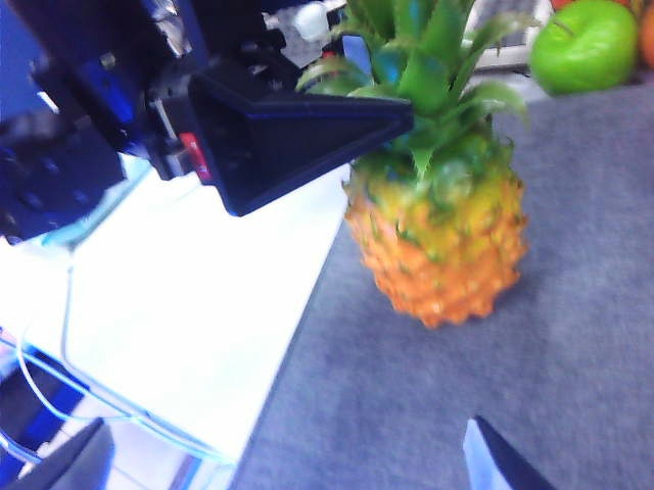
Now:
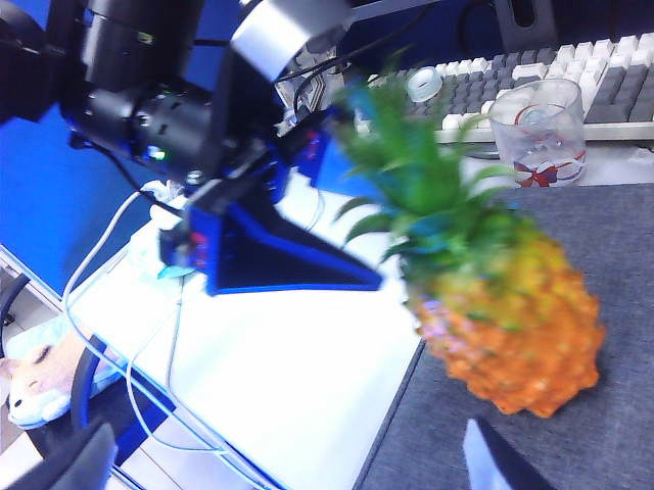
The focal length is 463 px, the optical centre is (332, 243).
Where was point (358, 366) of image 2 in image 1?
[259, 308]
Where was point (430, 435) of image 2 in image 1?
[325, 356]
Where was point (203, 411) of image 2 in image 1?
[102, 375]
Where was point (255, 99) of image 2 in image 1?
moved
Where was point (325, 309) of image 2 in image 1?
[225, 257]
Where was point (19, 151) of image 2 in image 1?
out of view
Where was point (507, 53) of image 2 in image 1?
out of view
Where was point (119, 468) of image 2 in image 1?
[37, 453]
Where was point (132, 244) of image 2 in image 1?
hidden
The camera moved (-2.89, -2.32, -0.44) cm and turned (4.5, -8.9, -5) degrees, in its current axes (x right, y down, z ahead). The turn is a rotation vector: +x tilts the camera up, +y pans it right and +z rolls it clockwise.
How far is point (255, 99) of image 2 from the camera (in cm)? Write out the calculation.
Match in image 1: it moved, so can't triangulate
Depth by eye ~ 23.5 cm
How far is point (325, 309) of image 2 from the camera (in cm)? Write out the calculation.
Match in image 1: (225, 257)
Lens distortion: small
Corrected for the turn = (225, 257) rotated by (-4.5, 8.9, 5) degrees = (296, 287)
Parallax in x = 296 - 325 = -29 px
Pixels from centre = 296 - 332 = -36 px
Depth = (focal length * move right - pixels from centre * move ahead) / parallax = (463 * (-2.89) - (-36) * (-0.44)) / (-29) = (-1338.07 - 15.84) / (-29) = -1353.91 / (-29) = 46.7 cm
